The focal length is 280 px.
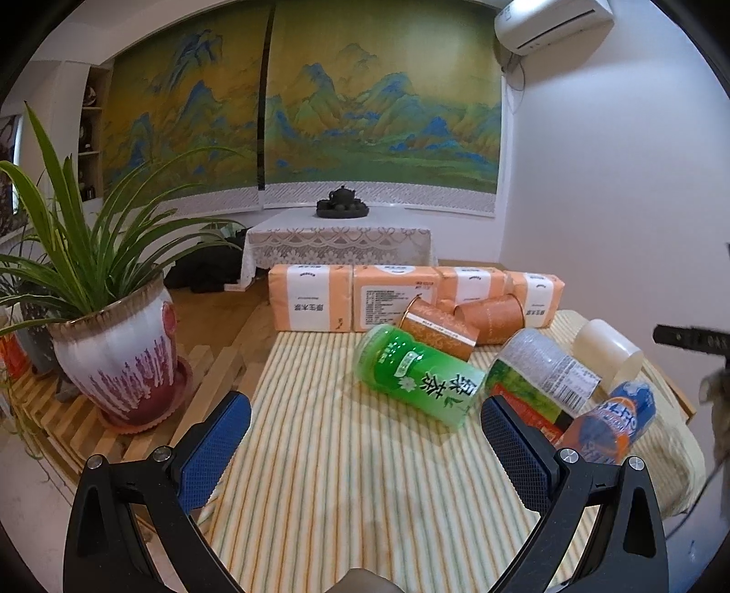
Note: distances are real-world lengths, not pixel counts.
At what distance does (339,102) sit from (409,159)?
0.550 meters

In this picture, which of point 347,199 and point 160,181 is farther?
point 160,181

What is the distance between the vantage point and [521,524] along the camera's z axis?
143mm

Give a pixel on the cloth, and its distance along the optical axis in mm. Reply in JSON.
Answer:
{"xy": [342, 502], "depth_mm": 173}

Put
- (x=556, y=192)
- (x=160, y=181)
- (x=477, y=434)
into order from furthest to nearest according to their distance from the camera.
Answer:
(x=160, y=181) > (x=556, y=192) > (x=477, y=434)

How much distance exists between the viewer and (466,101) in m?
1.293

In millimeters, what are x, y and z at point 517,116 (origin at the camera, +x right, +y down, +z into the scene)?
(961, -1243, 1281)

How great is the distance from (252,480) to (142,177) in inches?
87.17

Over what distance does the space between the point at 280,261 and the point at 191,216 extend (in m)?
1.072

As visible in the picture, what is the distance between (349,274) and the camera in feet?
1.168

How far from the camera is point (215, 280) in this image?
4.053 feet

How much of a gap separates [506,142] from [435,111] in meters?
0.510

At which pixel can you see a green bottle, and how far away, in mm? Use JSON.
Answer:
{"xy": [418, 381], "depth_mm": 233}

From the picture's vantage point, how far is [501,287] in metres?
0.379

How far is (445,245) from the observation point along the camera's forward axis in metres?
1.743

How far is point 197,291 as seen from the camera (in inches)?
49.60

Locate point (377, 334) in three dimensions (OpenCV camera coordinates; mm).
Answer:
(10, 22, 264)

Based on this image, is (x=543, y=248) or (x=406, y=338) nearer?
(x=406, y=338)

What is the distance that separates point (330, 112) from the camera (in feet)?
4.371

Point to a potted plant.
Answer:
(114, 347)
